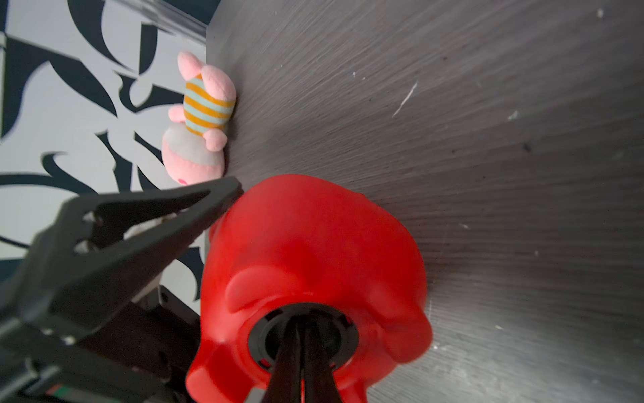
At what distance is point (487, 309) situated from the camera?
117 mm

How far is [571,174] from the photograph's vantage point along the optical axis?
97 mm

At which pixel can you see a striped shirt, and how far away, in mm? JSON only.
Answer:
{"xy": [202, 118], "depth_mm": 333}

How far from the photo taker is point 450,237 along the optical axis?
13.2 centimetres

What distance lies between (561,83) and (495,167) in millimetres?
40

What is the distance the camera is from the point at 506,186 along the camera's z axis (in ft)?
0.37

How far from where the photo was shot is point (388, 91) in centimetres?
16.6

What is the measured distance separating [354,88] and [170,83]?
0.48 meters

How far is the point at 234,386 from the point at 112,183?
0.50 meters

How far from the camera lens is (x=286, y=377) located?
0.06 m

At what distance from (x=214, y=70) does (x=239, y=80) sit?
0.226 feet

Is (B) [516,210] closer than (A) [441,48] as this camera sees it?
Yes

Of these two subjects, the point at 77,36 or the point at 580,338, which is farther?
the point at 77,36

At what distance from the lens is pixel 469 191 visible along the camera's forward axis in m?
0.13

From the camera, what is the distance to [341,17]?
0.20m

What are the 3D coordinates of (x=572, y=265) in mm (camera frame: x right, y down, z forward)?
(111, 25, 96)

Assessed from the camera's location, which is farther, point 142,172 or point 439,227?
point 142,172

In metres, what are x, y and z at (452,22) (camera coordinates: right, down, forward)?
(0.083, -0.101, 0.135)

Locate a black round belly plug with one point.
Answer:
(257,338)
